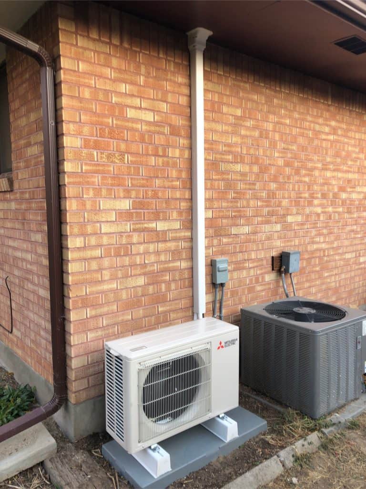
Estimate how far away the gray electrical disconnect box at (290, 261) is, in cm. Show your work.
Opposite edges: (290, 251), (290, 274)
True span ≈ 23.0 cm
Apparent span = 274 − 251 = 23 px
Focal length ≈ 380 px
Distance = focal length × true span / apparent span = 380 × 23.0 / 23 = 380.0 cm
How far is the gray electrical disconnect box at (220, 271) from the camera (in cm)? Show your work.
Opposite edges: (218, 258), (220, 284)
True span ≈ 22.2 cm
Apparent span = √((220 − 218)² + (284 − 258)²) = 26 px
Distance = focal length × true span / apparent span = 380 × 22.2 / 26 = 324.5 cm
